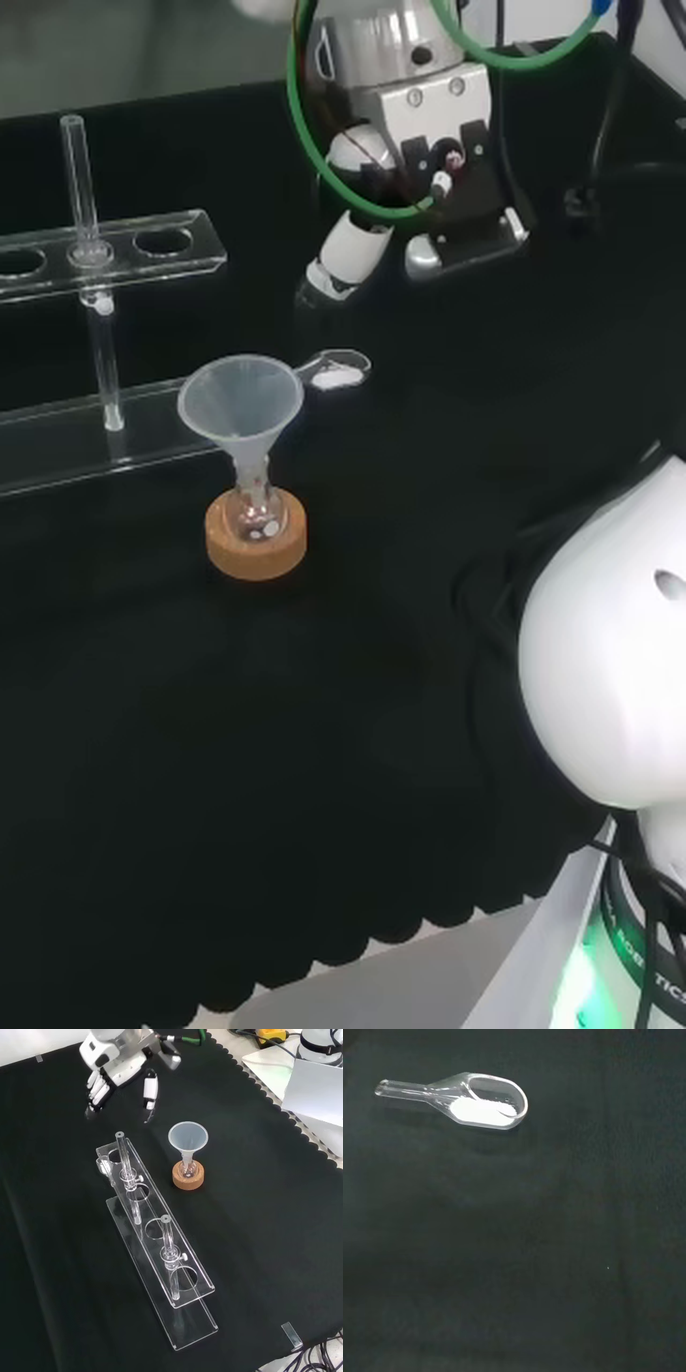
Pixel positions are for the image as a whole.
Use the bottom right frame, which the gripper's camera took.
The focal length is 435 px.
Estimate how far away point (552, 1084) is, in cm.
33.9
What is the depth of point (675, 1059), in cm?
36.1
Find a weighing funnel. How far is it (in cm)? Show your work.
Pixel: (474, 1099)
Endpoints: (377, 1085), (527, 1107)
Apparent size = sqrt((527 - 377)^2 + (1107 - 1085)^2) = 152 px
Physical size: about 11.2 cm
Depth = focal length * physical size / apparent size = 435 * 11.2 / 152 = 32.1 cm
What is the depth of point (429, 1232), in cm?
27.5
